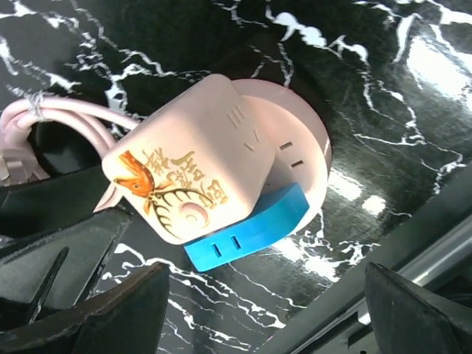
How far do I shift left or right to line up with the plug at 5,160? 0.184 metres to the left.
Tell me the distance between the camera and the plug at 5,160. 0.249 metres.
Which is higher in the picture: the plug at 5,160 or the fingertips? The plug at 5,160.
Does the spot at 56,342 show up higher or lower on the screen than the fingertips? Lower.
